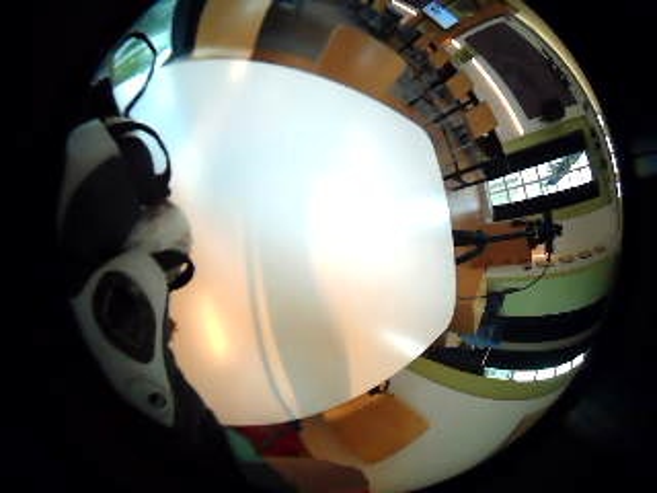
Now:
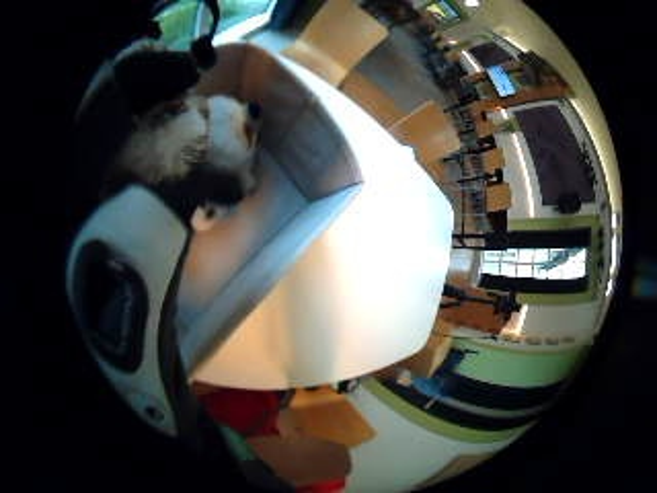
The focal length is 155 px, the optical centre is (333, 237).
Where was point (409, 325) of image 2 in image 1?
[417, 304]
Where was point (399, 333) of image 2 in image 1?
[403, 322]
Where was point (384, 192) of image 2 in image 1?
[275, 115]
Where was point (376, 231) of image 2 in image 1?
[272, 171]
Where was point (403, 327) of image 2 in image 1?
[407, 311]
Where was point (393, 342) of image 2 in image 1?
[396, 338]
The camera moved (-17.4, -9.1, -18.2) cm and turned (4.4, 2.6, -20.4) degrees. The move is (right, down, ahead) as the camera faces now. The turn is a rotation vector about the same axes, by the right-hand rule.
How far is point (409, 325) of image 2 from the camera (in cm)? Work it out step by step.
Same point in image 1: (417, 304)
Lens distortion: too large to triangulate
Depth ≈ 50.5 cm
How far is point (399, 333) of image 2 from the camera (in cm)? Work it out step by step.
Same point in image 1: (403, 322)
Lens distortion: too large to triangulate
Depth ≈ 47.4 cm
